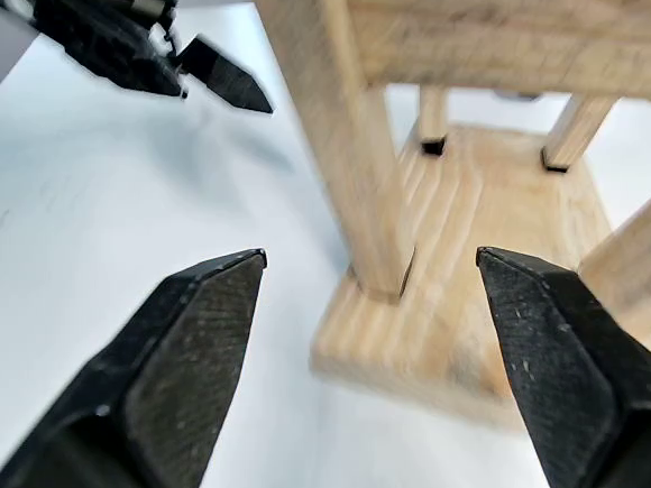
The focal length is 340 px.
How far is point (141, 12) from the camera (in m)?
0.20
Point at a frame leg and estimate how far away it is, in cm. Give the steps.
Pixel: (585, 112)
Endpoints: (558, 118), (590, 139)
Size in the image = √((590 − 558)² + (139 − 118)²) = 38 px
Actual size ≈ 2.6 cm
Distance from the camera = focal length × actual size ÷ size in the image = 340 × 2.6 ÷ 38 = 23.3 cm
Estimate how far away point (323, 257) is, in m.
0.21
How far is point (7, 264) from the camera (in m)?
0.20
